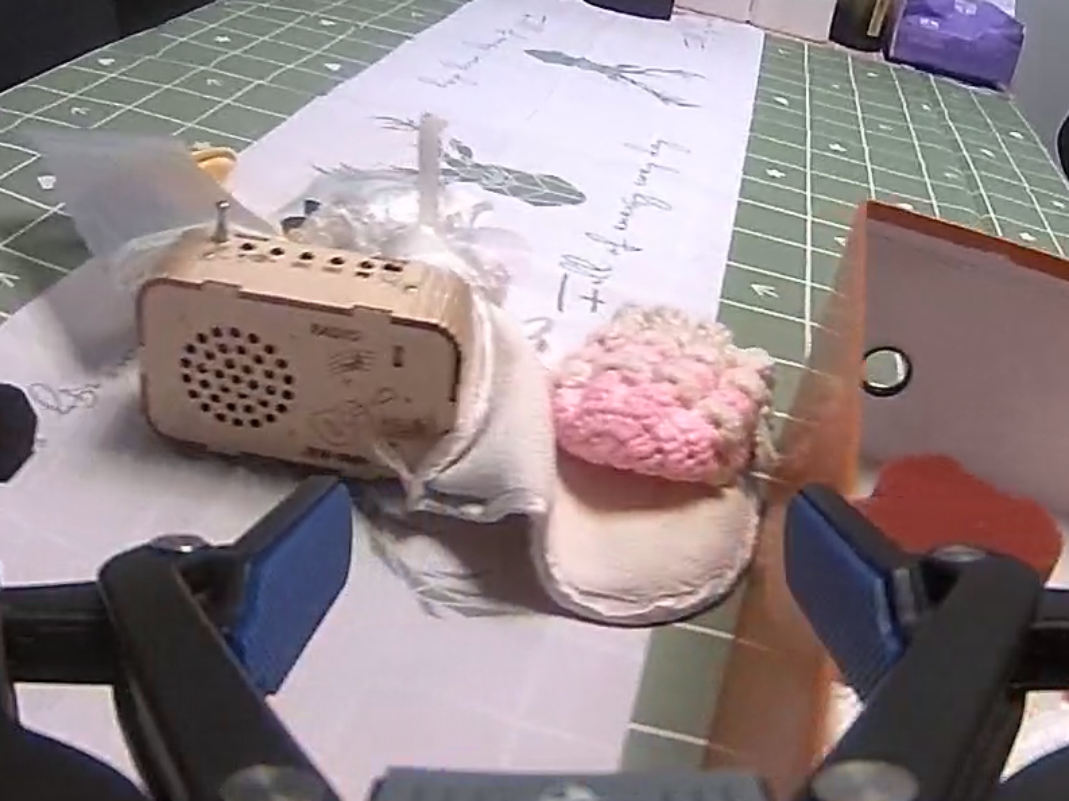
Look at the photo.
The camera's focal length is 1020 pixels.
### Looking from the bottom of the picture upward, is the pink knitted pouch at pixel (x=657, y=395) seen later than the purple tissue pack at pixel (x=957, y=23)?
no

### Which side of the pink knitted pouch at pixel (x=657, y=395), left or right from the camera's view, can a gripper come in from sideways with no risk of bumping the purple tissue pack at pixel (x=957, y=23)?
left

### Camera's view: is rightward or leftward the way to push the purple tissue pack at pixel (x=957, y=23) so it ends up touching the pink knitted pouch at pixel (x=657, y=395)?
leftward

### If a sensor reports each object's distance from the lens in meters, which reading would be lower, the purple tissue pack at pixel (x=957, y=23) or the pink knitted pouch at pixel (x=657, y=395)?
the pink knitted pouch

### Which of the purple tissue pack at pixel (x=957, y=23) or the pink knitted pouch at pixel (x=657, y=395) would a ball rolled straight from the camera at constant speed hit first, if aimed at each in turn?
the pink knitted pouch

